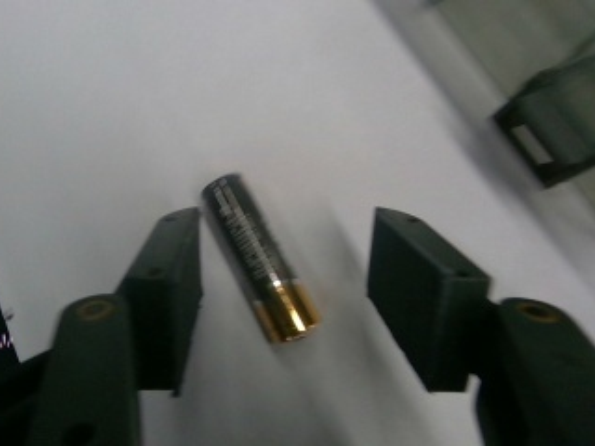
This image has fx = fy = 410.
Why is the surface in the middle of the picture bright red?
The surface isn't red; it is a pale grey or white.

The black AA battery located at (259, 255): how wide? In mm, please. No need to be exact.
~13 millimetres.

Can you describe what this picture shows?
A black battery with a gold-coloured end lies on a pale surface between two dark gripper fingers, with a blurry dark object at the upper right.

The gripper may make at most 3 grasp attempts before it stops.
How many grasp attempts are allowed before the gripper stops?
3 attempts

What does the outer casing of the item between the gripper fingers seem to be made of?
Shiny metal

